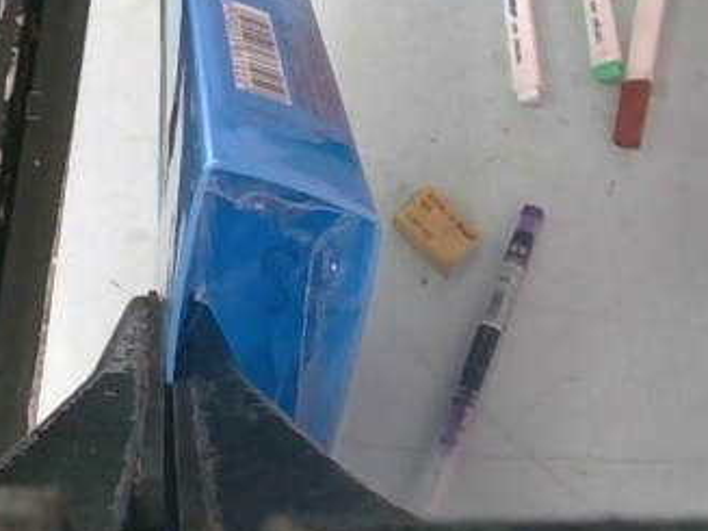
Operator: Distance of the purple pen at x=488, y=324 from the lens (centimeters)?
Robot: 41.5 centimeters
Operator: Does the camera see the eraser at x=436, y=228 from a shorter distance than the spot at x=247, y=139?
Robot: nope
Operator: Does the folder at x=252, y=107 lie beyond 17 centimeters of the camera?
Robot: nope
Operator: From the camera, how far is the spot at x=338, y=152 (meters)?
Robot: 0.099 meters
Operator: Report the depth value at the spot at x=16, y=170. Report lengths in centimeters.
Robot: 37.6 centimeters
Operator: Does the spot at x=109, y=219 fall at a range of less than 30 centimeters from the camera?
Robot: nope
